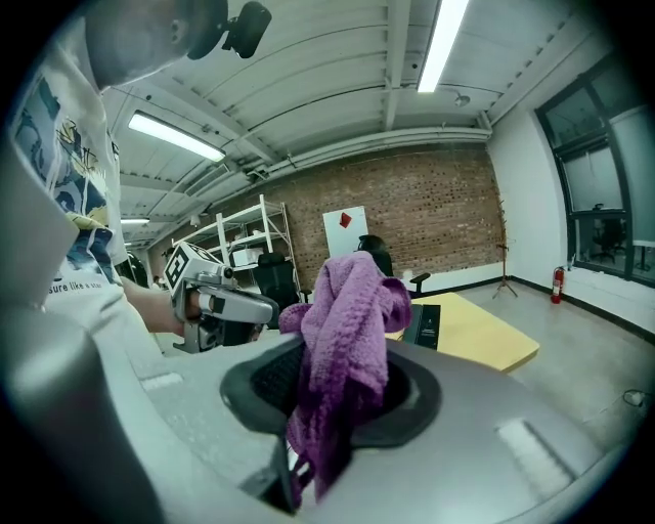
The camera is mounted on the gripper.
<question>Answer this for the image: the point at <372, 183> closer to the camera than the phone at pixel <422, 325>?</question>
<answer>Nope</answer>
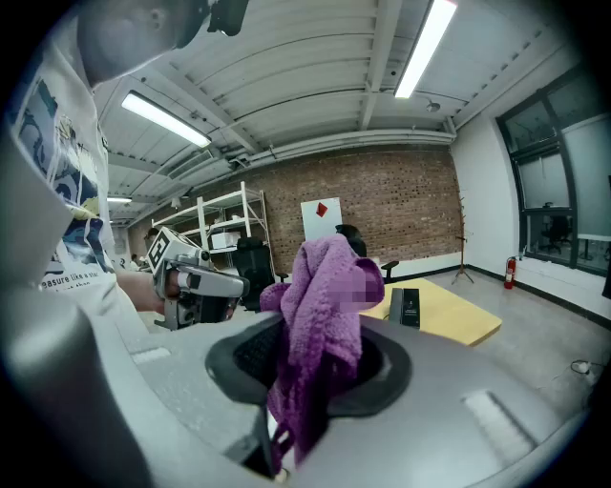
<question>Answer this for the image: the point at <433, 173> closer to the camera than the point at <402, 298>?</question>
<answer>Nope</answer>
